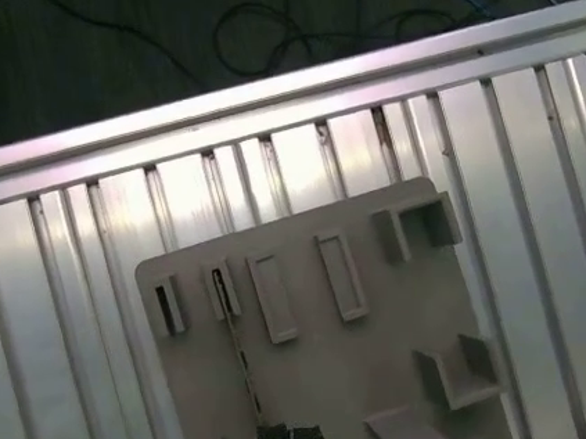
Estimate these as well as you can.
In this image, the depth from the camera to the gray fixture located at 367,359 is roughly 362 mm.
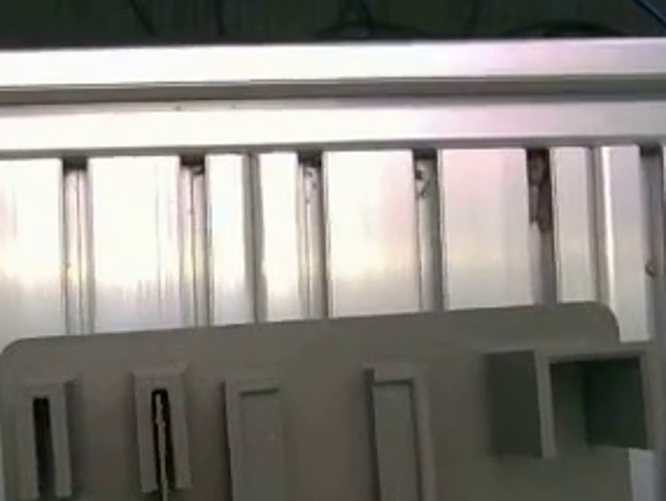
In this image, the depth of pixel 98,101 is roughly 318 mm.
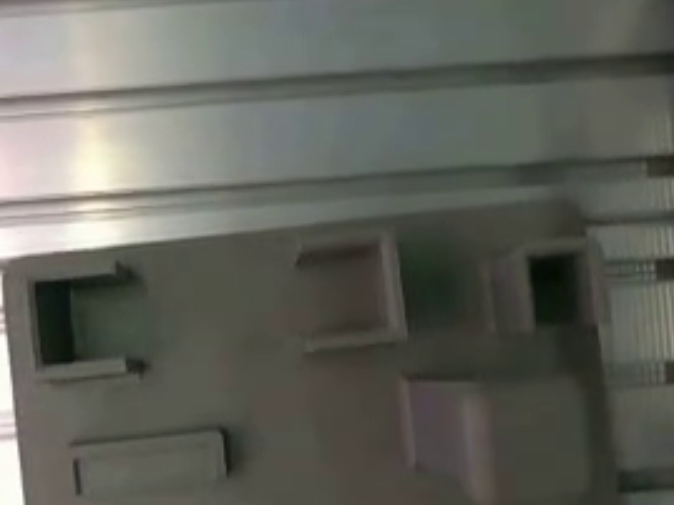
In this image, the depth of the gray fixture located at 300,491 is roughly 359 mm.
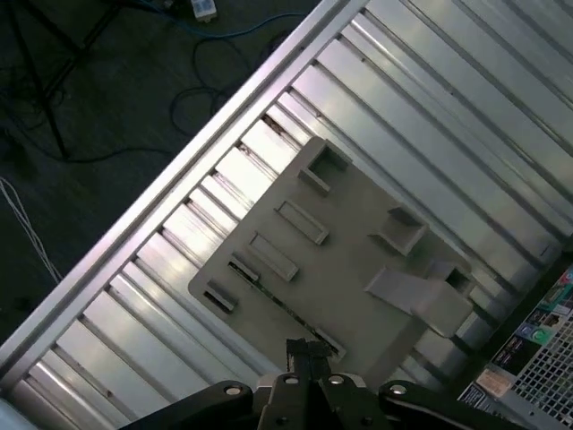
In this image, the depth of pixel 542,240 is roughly 376 mm.
